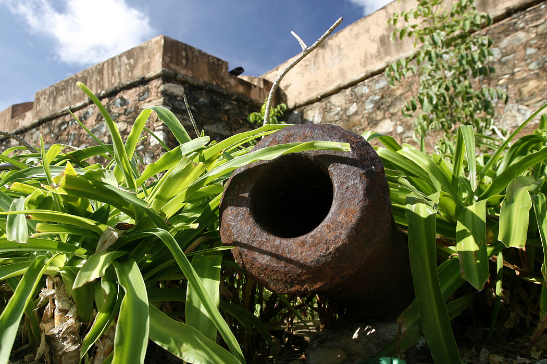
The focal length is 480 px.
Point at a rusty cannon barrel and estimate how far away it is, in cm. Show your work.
Location: (320, 224)
Endpoints: (250, 164), (410, 302)
Apparent span = √((410 − 250)² + (302 − 164)²) = 211 px
Actual span ≈ 37.6 cm
Depth = focal length × actual span ÷ apparent span = 480 × 37.6 ÷ 211 = 85.5 cm
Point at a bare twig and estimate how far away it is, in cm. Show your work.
Location: (295, 63)
Endpoints: (262, 125), (341, 17)
Apparent span = √((341 − 262)² + (125 − 17)²) = 134 px
Actual span ≈ 35.8 cm
Depth = focal length × actual span ÷ apparent span = 480 × 35.8 ÷ 134 = 128.2 cm
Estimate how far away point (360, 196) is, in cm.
80.6
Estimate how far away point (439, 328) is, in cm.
90.2
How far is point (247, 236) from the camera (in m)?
0.846
